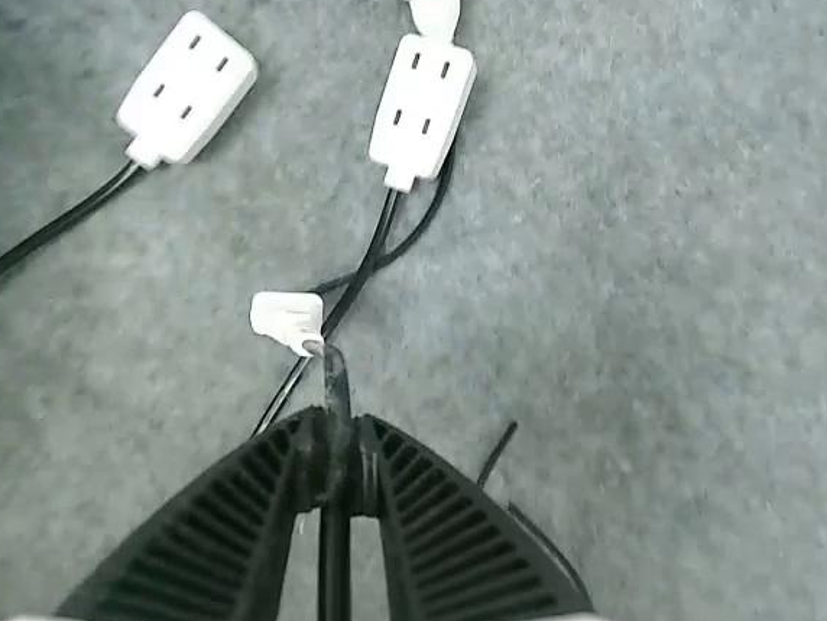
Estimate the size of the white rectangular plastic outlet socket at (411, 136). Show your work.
Real size: about 6.4 cm
Edge pixels: (394, 188), (443, 43)
Apparent size = sqrt((443 - 394)^2 + (188 - 43)^2) = 153 px
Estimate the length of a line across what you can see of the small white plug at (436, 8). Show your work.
Real size: about 2.3 cm
Edge pixels: (409, 5), (460, 11)
Apparent size = sqrt((460 - 409)^2 + (11 - 5)^2) = 51 px
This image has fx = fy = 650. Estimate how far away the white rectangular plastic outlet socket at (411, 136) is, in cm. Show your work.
Depth = focal length * real size / apparent size = 650 * 6.4 / 153 = 27.2 cm
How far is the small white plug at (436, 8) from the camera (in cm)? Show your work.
Depth = focal length * real size / apparent size = 650 * 2.3 / 51 = 29.3 cm
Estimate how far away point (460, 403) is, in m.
0.305
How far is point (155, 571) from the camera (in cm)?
8.7
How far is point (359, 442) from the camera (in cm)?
11.9
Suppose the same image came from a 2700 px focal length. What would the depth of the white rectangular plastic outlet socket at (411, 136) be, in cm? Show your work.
Depth = focal length * real size / apparent size = 2700 * 6.4 / 153 = 112.9 cm
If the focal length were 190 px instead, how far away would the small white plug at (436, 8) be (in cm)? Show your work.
Depth = focal length * real size / apparent size = 190 * 2.3 / 51 = 8.6 cm
